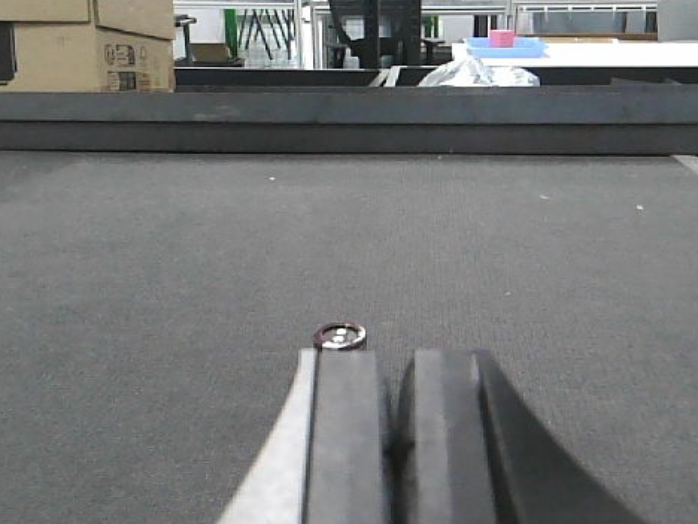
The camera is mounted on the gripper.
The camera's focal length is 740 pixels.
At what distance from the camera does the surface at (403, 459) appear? 92 mm.
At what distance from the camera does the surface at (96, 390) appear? 437 mm.
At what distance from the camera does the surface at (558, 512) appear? 80 mm.
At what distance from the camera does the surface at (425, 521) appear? 83 mm.
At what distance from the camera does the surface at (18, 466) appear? 376 mm.
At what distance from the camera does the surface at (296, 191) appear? 776 mm.
